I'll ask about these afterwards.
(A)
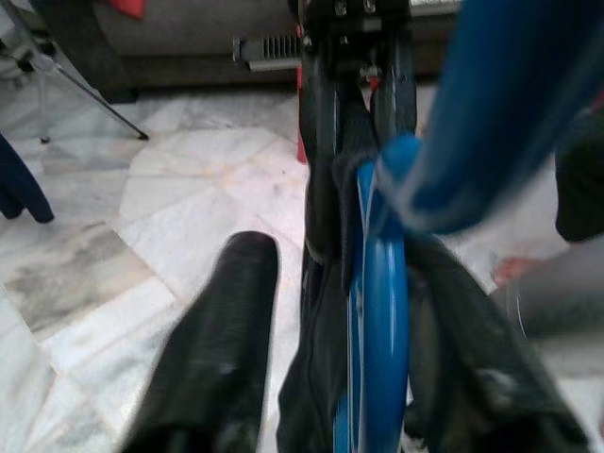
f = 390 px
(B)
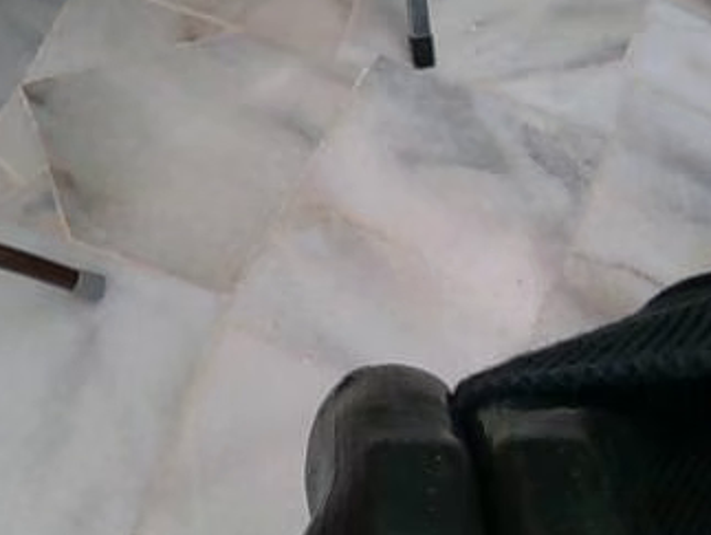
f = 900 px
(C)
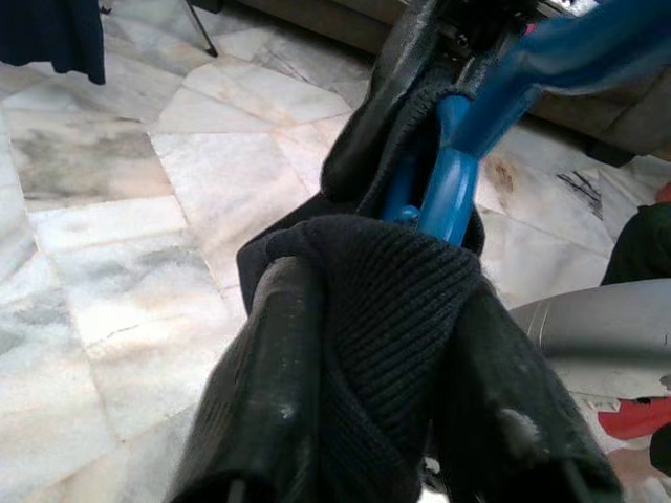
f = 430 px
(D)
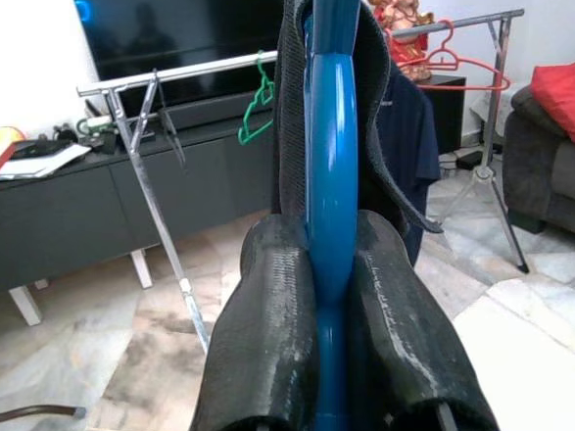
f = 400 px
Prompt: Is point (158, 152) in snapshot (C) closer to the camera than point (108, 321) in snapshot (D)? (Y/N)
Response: Y

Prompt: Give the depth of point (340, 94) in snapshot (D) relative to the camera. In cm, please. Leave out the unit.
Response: 7.8

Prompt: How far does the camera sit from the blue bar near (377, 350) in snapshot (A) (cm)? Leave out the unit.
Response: 7.2

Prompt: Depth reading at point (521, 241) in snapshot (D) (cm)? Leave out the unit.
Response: 147.9

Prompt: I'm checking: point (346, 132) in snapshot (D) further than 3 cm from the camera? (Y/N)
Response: Y

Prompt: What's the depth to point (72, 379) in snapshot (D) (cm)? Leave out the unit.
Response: 113.7

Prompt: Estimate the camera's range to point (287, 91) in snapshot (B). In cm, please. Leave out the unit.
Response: 91.6

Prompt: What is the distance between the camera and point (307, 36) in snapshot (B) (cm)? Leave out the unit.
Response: 95.4

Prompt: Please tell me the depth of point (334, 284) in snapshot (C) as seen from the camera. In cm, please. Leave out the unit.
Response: 7.6

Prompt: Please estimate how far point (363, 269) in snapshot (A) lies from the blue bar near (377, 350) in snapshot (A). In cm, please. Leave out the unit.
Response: 1.6

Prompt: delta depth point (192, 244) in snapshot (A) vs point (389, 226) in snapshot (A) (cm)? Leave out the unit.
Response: 98.9

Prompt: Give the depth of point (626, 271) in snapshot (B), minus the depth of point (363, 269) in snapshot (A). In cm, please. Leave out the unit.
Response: 74.3

